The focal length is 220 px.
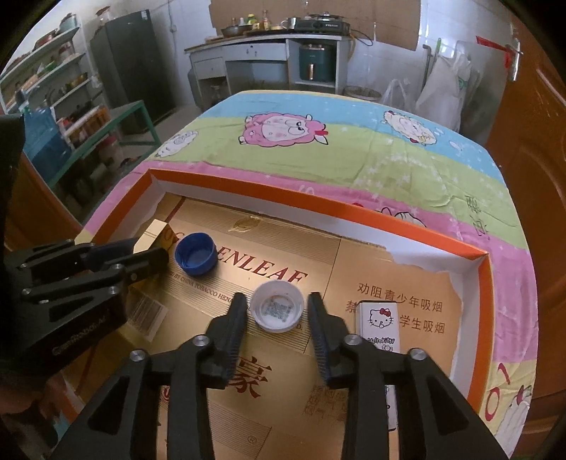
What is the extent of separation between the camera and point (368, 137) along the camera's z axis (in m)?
0.237

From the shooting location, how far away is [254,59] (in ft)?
3.596

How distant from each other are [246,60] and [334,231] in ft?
5.558

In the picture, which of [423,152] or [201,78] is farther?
[201,78]

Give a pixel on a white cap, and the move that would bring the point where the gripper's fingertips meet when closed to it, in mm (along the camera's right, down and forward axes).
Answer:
(277, 306), offset (-2, 1, -3)

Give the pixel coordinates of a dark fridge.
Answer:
[134,59]

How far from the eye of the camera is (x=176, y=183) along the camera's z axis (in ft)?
0.594

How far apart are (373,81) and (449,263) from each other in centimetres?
179.8

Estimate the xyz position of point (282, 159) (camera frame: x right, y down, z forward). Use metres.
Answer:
(0.004, -0.087, 0.219)

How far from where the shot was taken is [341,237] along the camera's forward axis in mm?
154

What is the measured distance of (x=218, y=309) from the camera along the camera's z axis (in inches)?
5.13

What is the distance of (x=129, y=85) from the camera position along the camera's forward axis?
1402mm

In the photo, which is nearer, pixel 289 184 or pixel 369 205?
pixel 369 205

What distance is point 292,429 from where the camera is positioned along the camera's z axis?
3.44 inches

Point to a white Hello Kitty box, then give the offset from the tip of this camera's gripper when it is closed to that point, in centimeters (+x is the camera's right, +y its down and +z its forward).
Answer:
[381,325], offset (5.6, 1.0, -2.3)

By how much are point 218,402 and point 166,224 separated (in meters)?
0.130

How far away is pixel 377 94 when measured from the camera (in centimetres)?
125.6

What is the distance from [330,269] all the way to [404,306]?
5.7cm

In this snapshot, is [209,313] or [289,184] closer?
[209,313]

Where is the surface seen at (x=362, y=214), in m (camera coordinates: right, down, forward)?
(0.053, -0.018, 0.132)
